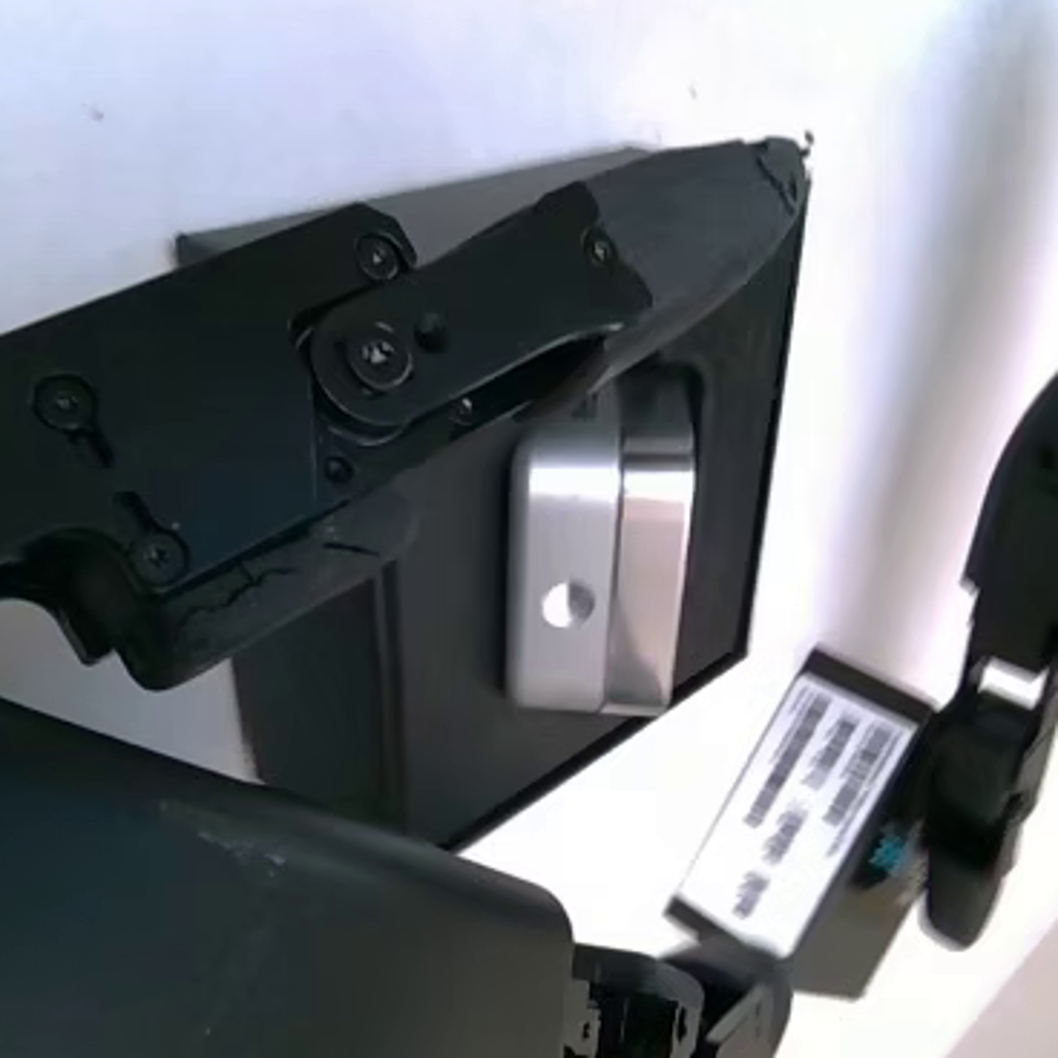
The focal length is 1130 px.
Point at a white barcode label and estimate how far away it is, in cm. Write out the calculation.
Position in the image: (832, 748)
Endpoints: (732, 929), (859, 700)
Size in pixels = √((859 - 732)² + (929 - 700)²) = 262 px
True size ≈ 7.5 cm
Distance from the camera = focal length × true size / size in pixels = 1130 × 7.5 / 262 = 32.3 cm
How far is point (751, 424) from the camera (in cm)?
18.5
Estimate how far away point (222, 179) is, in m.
0.150
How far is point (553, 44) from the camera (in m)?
0.180
